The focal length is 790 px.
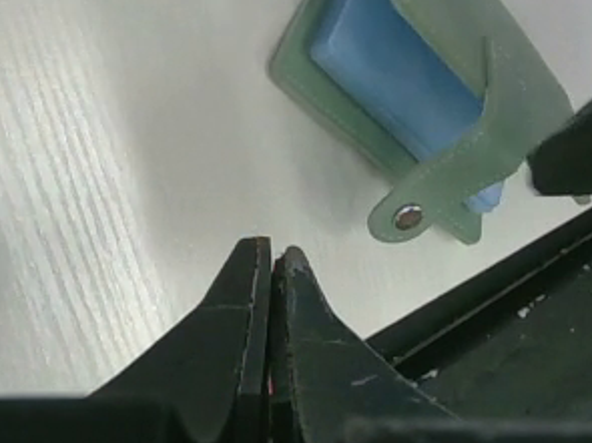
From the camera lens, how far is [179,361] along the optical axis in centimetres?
9.0

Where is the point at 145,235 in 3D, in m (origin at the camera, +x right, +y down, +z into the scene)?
(-0.041, 0.004, 0.212)

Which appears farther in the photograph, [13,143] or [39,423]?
[13,143]

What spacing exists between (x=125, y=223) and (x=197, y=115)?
0.037m

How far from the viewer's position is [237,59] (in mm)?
228

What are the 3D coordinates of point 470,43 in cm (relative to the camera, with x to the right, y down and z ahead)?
(5.2, -5.3, 23.3)

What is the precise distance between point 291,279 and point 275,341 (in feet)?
0.082

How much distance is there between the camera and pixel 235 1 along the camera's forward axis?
227 millimetres

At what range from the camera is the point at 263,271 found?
0.128m

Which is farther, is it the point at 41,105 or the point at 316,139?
the point at 316,139

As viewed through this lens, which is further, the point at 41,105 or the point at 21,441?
the point at 41,105

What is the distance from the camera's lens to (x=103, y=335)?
0.673 feet

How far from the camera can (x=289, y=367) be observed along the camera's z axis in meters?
0.089

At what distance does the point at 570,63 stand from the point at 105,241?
0.726 ft

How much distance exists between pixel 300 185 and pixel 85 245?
7.2 centimetres

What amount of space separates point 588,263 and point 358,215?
0.433 ft

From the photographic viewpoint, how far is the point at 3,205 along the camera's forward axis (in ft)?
0.615

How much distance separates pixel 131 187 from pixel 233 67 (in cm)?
4.8

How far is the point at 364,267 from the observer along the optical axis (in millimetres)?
261

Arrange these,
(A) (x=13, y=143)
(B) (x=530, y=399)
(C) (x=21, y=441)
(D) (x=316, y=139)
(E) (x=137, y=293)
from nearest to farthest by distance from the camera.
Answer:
(C) (x=21, y=441), (A) (x=13, y=143), (E) (x=137, y=293), (D) (x=316, y=139), (B) (x=530, y=399)

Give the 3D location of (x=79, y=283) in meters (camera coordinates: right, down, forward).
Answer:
(-0.056, 0.016, 0.200)

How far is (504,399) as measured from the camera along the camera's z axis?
30.4cm

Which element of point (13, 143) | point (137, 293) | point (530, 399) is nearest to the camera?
point (13, 143)
